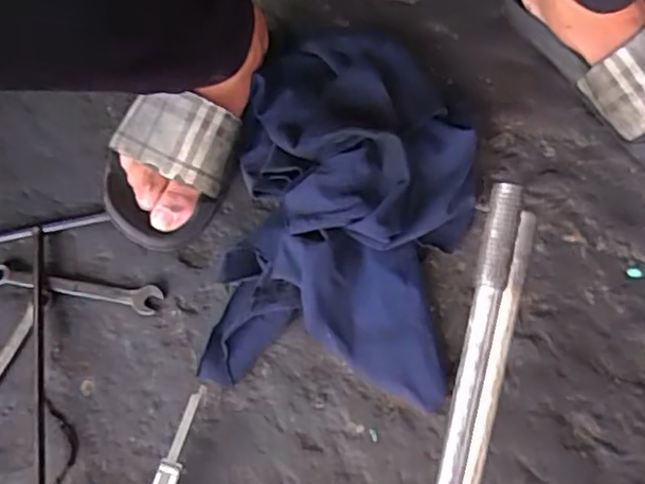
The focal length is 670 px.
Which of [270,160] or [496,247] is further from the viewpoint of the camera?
[270,160]

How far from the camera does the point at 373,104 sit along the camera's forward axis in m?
0.575

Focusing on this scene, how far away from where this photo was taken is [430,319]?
1.829 feet

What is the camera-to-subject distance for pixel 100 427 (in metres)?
0.547

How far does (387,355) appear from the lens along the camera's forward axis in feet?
1.787

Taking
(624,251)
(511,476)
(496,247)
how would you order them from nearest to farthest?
(496,247)
(511,476)
(624,251)

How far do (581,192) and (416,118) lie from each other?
169 mm

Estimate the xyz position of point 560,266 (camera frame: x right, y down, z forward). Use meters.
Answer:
(0.208, 0.021, 0.584)

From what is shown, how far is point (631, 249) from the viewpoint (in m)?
0.585

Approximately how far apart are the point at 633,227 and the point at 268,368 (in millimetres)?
342

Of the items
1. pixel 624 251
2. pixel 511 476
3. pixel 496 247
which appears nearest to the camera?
pixel 496 247

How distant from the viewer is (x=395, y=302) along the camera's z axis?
557 millimetres

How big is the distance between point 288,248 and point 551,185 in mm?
249

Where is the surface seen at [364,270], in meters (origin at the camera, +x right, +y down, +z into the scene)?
(0.036, 0.024, 0.567)

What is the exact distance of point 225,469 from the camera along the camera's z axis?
0.527 metres

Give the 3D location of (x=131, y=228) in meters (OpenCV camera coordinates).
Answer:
(-0.168, -0.012, 0.598)

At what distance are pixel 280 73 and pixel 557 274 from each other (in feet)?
1.021

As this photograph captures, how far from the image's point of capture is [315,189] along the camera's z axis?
559 mm

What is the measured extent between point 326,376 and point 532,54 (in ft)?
1.225

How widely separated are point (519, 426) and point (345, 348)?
0.149 m

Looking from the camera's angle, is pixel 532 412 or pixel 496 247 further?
pixel 532 412

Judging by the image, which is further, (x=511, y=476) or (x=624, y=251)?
(x=624, y=251)

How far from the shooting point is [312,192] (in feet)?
1.840
